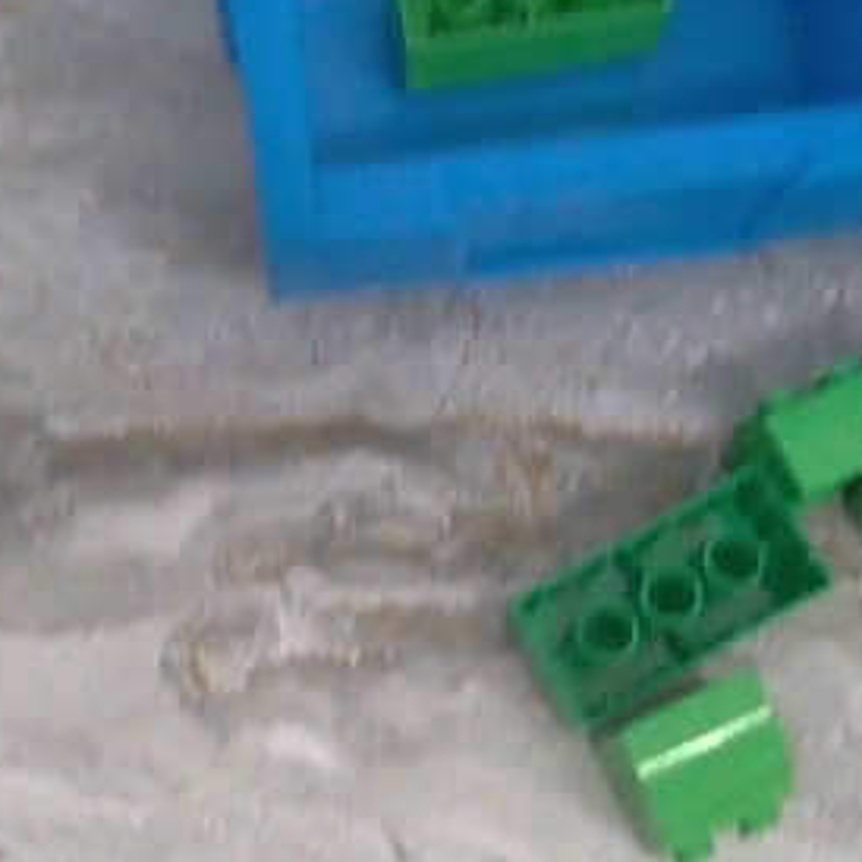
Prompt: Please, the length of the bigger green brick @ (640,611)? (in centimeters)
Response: 6.6 cm end to end.

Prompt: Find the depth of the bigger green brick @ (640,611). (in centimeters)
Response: Estimated at 26.9 cm.

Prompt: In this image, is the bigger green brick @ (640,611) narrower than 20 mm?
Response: No.

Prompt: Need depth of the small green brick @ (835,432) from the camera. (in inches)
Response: Around 10.3 in.

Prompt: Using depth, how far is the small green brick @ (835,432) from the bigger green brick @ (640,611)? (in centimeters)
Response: Roughly 5.6 cm in a straight line.

